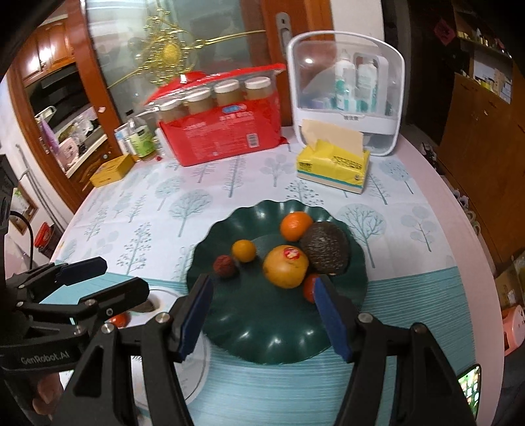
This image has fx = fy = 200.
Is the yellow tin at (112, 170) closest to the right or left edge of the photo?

left

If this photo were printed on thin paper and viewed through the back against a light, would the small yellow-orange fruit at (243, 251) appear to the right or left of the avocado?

right

